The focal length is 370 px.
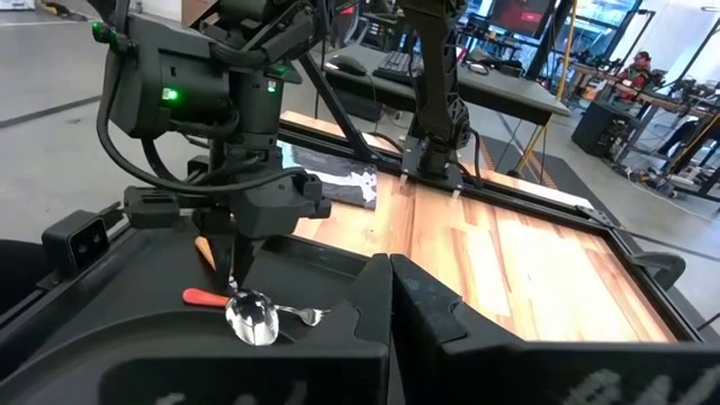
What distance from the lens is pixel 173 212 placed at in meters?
0.282

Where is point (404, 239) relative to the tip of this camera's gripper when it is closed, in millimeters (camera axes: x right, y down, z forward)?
(62, 32, 444)

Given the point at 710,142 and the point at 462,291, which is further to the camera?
the point at 710,142

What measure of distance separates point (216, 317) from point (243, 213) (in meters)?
0.122

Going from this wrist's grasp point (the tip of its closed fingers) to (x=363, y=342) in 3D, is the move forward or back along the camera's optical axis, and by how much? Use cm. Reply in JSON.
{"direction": "back", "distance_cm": 5.1}

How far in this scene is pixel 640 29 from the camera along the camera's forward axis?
14.022 ft

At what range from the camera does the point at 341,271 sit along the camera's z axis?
0.456 m

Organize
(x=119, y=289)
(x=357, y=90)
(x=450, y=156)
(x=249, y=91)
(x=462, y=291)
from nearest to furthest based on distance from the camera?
(x=249, y=91) → (x=119, y=289) → (x=462, y=291) → (x=450, y=156) → (x=357, y=90)

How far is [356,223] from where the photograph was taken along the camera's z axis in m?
0.557

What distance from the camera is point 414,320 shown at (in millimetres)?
76

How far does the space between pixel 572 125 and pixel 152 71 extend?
5.929 meters

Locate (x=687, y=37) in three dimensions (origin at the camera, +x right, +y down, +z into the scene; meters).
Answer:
(3.733, -1.889, 4.083)

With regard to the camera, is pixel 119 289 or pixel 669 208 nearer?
pixel 119 289

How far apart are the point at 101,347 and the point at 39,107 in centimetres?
279.0

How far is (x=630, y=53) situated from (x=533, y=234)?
5.099m

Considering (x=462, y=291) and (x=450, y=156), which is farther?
(x=450, y=156)

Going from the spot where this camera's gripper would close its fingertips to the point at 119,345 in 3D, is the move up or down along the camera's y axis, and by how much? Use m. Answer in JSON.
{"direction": "down", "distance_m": 0.100}

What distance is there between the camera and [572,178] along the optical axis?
357.6cm

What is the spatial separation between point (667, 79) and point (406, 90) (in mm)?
4814

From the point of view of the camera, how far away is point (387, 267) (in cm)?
9.4

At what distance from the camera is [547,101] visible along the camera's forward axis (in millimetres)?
1078

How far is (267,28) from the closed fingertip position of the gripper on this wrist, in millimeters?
227

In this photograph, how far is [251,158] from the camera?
300mm

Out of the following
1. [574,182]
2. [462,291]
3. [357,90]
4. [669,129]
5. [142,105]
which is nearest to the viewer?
[142,105]

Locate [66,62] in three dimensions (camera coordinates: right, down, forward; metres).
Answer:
(-2.404, -1.191, 3.009)

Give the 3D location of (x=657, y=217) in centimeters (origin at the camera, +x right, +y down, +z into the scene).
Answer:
(269.5, 10.8, 323.3)

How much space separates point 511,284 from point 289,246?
0.319 meters
